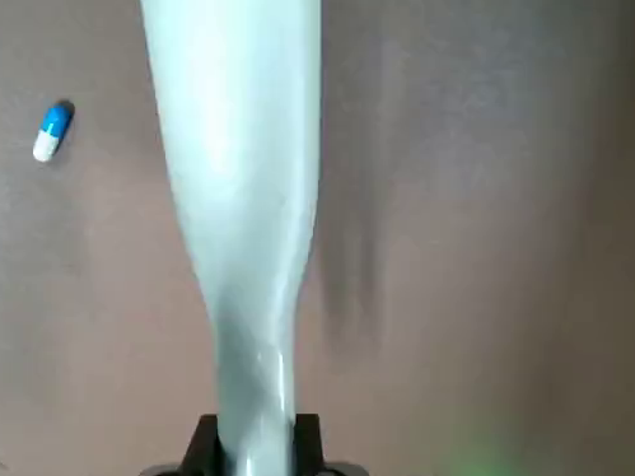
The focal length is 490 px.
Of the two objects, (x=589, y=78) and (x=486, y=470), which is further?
(x=486, y=470)

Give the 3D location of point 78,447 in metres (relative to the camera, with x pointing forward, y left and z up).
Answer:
(0.248, 0.127, -0.111)

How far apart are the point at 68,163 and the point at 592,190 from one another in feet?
0.820

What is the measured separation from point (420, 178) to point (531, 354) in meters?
0.155

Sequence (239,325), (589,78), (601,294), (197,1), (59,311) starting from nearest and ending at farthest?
(197,1) < (239,325) < (59,311) < (589,78) < (601,294)

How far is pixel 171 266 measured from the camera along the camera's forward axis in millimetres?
217

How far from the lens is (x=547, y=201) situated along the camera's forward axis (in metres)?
0.258

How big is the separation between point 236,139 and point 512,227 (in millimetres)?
189

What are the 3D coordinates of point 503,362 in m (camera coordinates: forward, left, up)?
(0.308, -0.115, -0.077)

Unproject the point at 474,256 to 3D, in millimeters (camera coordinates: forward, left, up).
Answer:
(261, -81, -10)

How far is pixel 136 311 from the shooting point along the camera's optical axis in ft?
0.728

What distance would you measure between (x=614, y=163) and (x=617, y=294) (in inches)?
3.67

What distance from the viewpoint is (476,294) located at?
0.275 m

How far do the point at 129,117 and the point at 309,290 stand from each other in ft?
0.375

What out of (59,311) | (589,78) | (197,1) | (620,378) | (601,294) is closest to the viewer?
(197,1)

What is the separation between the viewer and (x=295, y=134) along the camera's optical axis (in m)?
0.118

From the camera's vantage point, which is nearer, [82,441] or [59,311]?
[59,311]

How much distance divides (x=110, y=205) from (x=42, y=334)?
0.072m

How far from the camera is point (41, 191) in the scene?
187 millimetres

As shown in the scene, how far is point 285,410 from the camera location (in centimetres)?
13.2

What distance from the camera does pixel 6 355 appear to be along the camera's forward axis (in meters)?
0.214

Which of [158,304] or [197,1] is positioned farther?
[158,304]

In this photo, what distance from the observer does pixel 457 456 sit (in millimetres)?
343
